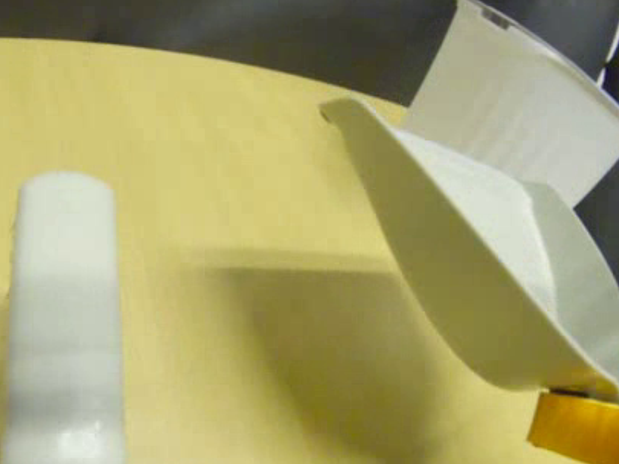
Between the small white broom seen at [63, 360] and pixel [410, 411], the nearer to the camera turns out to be the small white broom seen at [63, 360].
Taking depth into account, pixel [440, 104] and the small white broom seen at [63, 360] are 17.5 inches apart.
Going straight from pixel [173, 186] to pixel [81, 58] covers 9.5 inches.
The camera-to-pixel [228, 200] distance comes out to 14.4 inches.
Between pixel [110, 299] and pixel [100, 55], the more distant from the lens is pixel [100, 55].
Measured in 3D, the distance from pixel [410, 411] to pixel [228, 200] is 8.4 inches.
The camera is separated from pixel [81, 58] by 17.8 inches.
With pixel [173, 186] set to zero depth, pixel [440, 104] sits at 4.6 inches.
